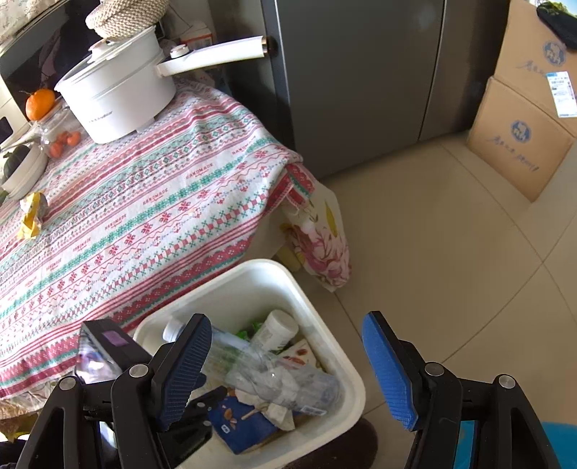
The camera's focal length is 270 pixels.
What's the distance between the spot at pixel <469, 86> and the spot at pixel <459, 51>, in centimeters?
17.2 centimeters
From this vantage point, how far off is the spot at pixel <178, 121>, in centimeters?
42.8 centimeters
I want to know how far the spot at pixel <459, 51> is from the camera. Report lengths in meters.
0.481 meters
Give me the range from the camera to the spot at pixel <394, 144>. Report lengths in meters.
0.689 meters
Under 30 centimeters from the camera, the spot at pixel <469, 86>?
no
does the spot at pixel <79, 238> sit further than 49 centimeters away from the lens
no
